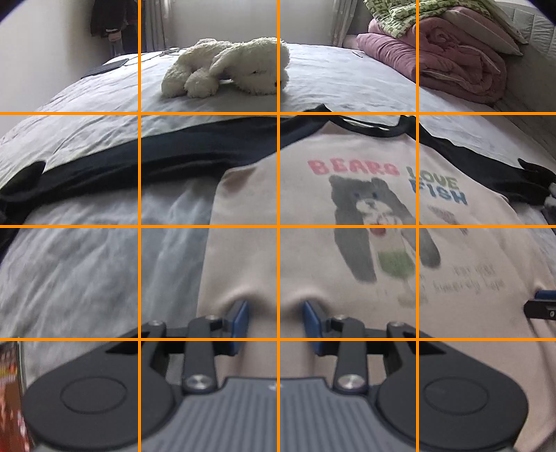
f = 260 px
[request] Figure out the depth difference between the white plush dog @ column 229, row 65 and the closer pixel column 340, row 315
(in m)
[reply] 0.227m.
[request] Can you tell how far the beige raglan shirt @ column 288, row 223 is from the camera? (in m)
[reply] 0.211m.
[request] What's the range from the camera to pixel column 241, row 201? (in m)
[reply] 0.225m.
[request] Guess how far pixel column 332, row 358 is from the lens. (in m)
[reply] 0.141m.
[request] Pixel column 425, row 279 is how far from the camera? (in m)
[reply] 0.179m.
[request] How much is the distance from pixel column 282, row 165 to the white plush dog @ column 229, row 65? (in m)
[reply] 0.288m.
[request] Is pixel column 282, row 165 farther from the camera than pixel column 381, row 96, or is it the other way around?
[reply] Pixel column 381, row 96.
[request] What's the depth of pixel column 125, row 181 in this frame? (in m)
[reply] 0.241m.
